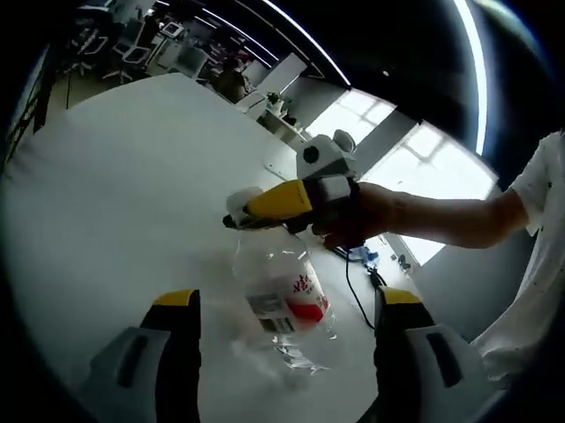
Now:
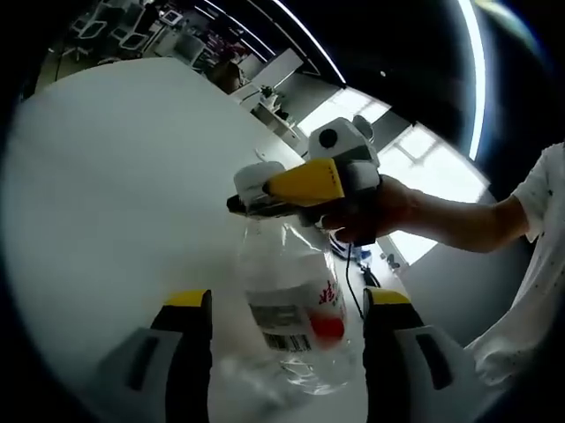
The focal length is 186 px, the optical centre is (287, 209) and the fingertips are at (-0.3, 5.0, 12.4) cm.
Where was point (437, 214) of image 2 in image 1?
[425, 213]
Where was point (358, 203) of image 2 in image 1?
[337, 210]
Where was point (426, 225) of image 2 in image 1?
[415, 225]
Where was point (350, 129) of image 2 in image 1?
[330, 145]
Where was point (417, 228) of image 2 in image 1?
[404, 228]
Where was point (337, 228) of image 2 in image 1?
[325, 234]
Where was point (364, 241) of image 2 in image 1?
[353, 244]
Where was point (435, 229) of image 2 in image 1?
[425, 228]
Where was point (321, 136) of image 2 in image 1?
[305, 153]
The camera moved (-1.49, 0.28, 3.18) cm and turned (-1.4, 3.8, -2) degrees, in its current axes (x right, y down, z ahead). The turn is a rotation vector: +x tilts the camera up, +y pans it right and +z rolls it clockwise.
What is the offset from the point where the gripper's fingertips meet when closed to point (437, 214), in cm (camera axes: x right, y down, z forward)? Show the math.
Match in image 1: (425, 213)
Lens distortion: too large to triangulate
Depth ≈ 18.3 cm
Right of the camera ≈ 19.4 cm
Down from the camera ≈ 0.6 cm
From the fingertips = (right, down, depth) - fingertips = (19.4, 0.6, 18.3) - (-0.3, 5.0, 12.4) = (19.7, -4.4, 5.9) cm
Between the fingers? no
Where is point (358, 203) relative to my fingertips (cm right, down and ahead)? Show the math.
Match in image 1: (337, 210)
Lens distortion: too large to triangulate
Depth ≈ 17.9 cm
Right of the camera ≈ 7.2 cm
Down from the camera ≈ -0.7 cm
From the fingertips = (right, down, depth) - fingertips = (7.2, -0.7, 17.9) - (-0.3, 5.0, 12.4) = (7.5, -5.7, 5.5) cm
Between the fingers? no
